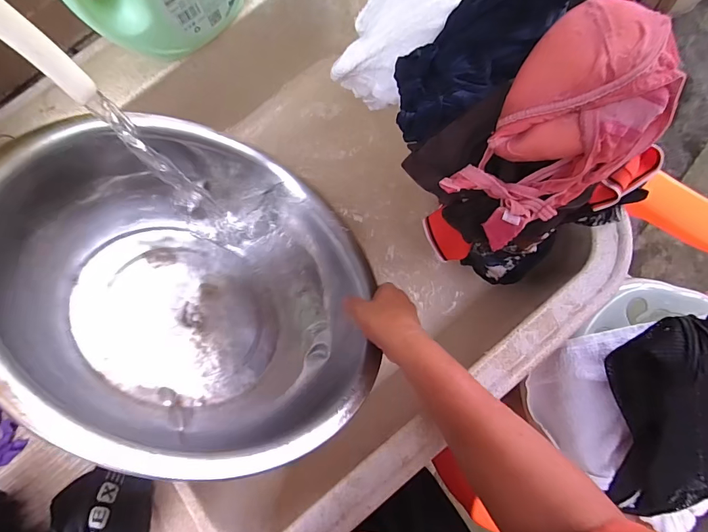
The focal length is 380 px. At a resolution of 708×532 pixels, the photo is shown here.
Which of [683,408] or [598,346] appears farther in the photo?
[598,346]

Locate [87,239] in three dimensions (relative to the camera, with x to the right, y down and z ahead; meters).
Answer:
(-0.301, -0.031, 0.425)

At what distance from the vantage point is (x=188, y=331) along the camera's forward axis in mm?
461

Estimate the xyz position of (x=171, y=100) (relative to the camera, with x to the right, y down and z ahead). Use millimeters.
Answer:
(-228, -206, 469)

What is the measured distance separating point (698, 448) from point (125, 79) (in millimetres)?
732

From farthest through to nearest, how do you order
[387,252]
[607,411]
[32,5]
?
[387,252], [607,411], [32,5]

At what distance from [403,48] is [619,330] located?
411mm

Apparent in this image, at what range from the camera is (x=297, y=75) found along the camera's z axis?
0.597 meters

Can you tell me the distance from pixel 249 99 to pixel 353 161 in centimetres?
18.2

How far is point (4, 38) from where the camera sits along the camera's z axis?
0.845 ft

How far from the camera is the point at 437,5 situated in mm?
387

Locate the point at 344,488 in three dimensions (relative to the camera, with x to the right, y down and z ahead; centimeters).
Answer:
(-1.1, 23.2, 40.4)

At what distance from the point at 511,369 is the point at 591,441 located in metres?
0.146

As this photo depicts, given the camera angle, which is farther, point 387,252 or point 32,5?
point 387,252

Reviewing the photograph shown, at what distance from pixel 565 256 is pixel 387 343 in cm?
25.7

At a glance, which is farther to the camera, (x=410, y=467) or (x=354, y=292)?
(x=354, y=292)

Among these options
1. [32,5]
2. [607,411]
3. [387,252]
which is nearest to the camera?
[32,5]

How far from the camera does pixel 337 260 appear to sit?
20.89 inches

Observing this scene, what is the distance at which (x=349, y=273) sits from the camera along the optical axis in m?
0.524

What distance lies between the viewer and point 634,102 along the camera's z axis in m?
0.304

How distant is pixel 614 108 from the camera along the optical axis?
0.306 m

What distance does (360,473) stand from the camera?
0.408 m

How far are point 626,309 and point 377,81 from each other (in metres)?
0.406
